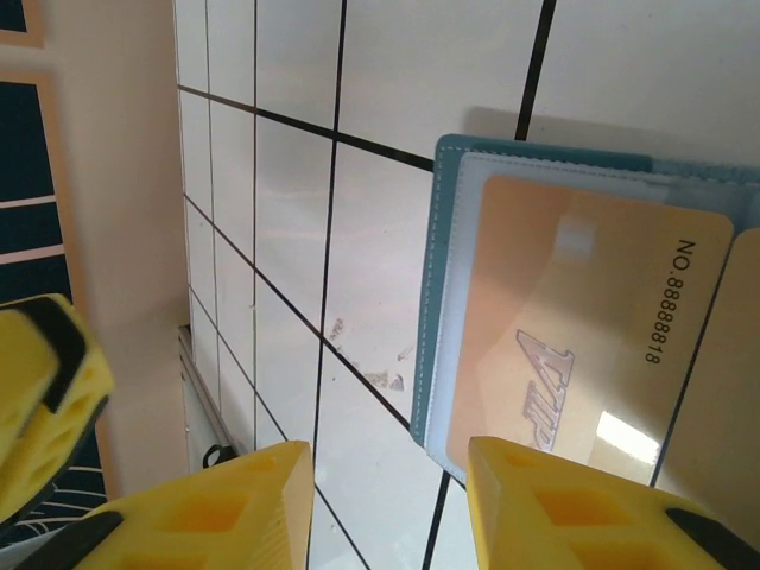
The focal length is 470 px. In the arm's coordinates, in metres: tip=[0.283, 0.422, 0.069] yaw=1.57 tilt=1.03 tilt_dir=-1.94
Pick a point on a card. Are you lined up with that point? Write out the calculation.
Card: at (591, 285)
Going straight down, the gripper lands at: (534, 412)
Gap right in the image ≈ 0.014 m
Gap up in the image ≈ 0.033 m
Image right, in the arm's axes = (cos(yaw), sin(yaw)) = (cos(1.57), sin(1.57)) = (0.001, 1.000)
Image up, in the arm's axes = (-sin(yaw), cos(yaw)) = (-1.000, 0.001)
Move = gap right × image right + gap up × image up = 0.014 × (0.001, 1.000) + 0.033 × (-1.000, 0.001) = (-0.033, 0.014) m
Target = tip + move = (0.283, 0.422) + (-0.033, 0.014) = (0.250, 0.436) m
Length of the move = √((-0.033)² + 0.014²) = 0.036 m
Lined up (within 0.02 m)? 0.036 ≥ 0.02, so no
